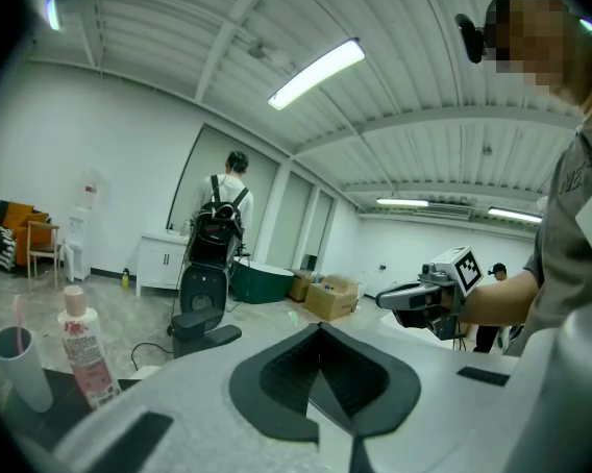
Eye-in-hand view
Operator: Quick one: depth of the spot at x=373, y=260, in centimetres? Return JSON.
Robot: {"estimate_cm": 444.1}
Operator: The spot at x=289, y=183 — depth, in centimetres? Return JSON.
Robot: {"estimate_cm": 333.2}
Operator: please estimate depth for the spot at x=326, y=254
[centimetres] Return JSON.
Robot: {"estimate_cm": 417.5}
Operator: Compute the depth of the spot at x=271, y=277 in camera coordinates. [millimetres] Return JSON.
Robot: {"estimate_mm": 2398}
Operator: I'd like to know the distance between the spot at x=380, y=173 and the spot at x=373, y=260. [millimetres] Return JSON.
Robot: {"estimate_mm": 2692}
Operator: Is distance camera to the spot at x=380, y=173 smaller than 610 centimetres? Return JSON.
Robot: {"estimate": true}
